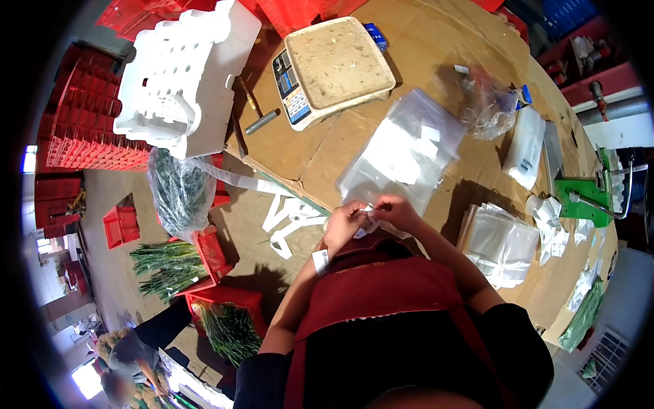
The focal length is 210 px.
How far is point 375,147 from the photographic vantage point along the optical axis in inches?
19.67

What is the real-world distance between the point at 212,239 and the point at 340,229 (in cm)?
136.5

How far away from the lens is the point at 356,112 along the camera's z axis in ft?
1.691

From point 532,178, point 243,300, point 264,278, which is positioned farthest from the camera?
point 264,278

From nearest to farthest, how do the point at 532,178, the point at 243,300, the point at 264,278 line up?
the point at 532,178
the point at 243,300
the point at 264,278

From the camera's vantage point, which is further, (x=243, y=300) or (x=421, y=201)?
(x=243, y=300)

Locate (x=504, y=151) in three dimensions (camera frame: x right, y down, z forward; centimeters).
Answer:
(53.1, -17.8, 52.5)

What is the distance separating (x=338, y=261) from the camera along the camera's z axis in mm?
481

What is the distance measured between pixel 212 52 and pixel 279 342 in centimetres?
59.7

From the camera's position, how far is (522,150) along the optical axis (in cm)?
48.1

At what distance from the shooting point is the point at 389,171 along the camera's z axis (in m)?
0.510

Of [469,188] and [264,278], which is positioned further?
[264,278]

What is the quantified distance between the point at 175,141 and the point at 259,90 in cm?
29.3

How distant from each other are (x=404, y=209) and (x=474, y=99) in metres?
0.444

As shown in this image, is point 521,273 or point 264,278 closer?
point 521,273

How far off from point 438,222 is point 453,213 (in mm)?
60

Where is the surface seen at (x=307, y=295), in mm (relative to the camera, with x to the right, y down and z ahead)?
(-63, 157, 335)

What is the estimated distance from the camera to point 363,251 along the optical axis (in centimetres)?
48.0

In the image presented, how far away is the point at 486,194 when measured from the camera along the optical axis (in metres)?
0.533

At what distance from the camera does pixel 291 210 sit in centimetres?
142.2

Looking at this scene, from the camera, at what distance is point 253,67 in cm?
52.2

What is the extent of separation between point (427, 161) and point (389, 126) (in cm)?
12.9

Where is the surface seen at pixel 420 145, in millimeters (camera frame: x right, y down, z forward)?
(188, -146, 475)
